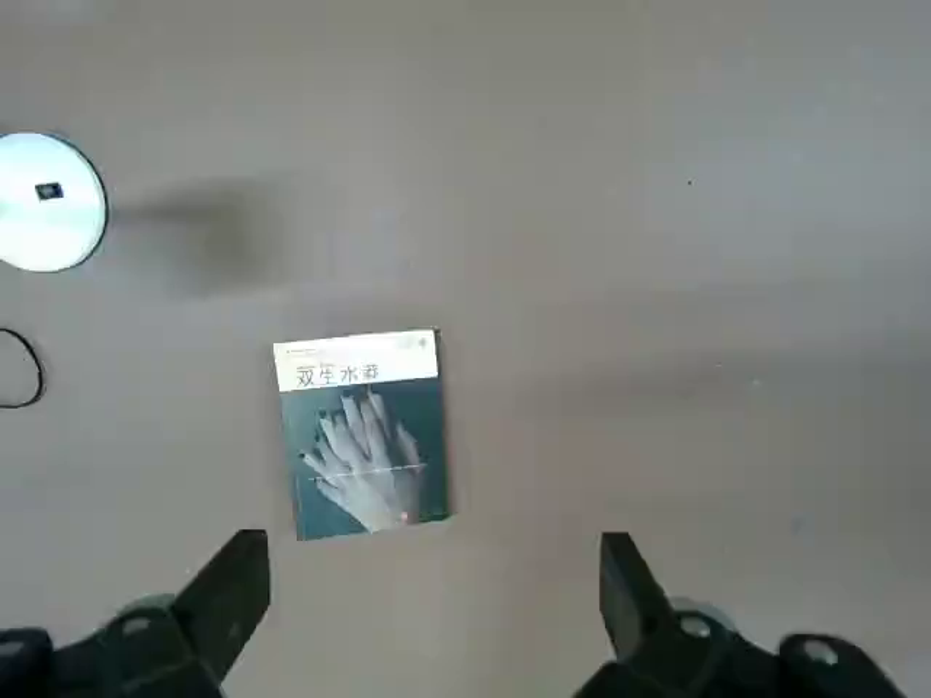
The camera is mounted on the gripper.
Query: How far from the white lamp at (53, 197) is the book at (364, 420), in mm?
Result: 385
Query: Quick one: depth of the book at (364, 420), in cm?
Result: 59.5
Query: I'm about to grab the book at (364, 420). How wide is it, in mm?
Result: 166
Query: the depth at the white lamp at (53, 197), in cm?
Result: 56.2
